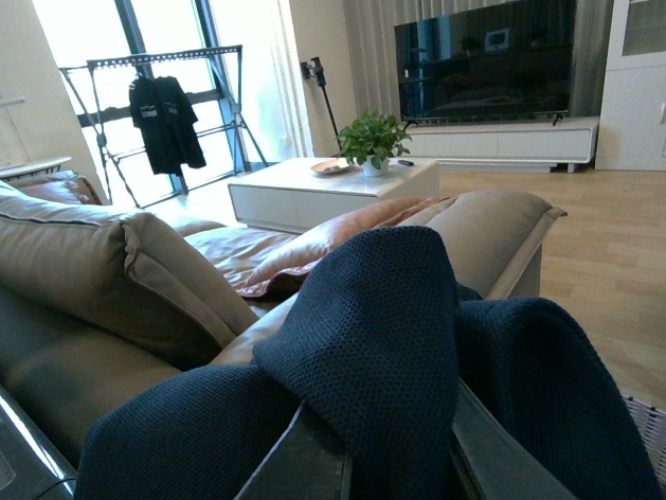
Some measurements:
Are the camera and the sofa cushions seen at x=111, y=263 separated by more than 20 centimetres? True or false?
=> true
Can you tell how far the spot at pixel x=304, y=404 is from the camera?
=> Close to 7.0 centimetres.
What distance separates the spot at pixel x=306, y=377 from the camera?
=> Estimated at 6.9 centimetres.
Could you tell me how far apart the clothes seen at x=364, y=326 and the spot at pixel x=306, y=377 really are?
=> ~1.3 centimetres
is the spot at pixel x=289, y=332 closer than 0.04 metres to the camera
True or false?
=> false
